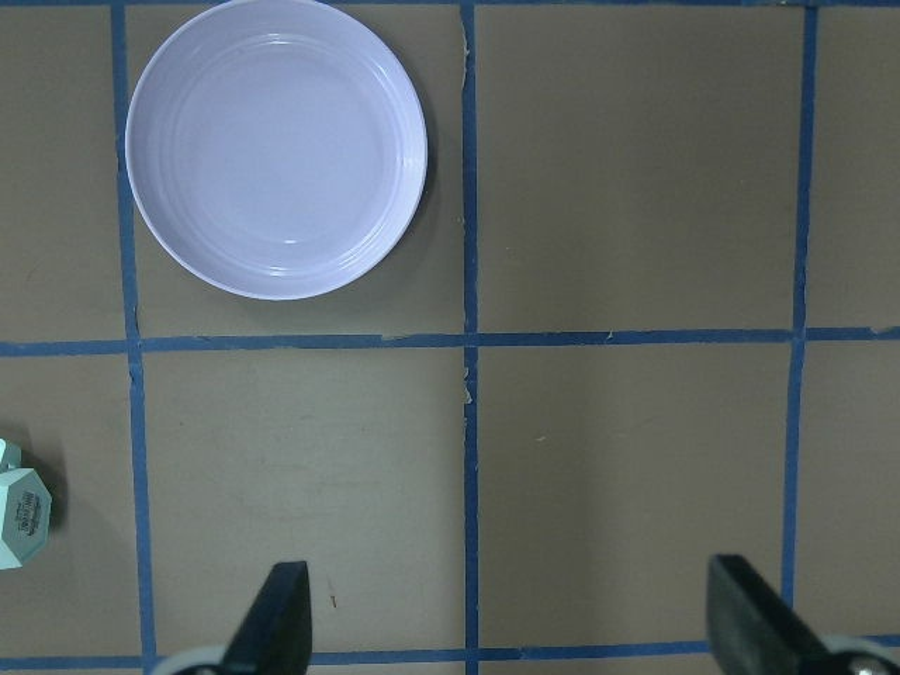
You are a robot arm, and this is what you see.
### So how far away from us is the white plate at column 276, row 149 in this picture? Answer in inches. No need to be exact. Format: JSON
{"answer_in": 18}

